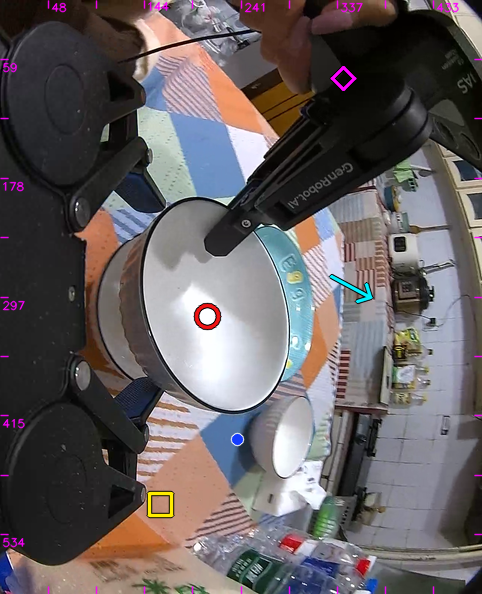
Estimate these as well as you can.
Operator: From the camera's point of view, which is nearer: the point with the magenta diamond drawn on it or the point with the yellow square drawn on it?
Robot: The point with the magenta diamond drawn on it.
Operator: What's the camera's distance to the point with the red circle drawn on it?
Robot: Roughly 6.5 inches.
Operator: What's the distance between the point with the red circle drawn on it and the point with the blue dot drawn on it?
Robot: Roughly 9.5 inches.
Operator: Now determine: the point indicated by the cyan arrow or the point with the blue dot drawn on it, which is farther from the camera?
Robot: The point indicated by the cyan arrow.
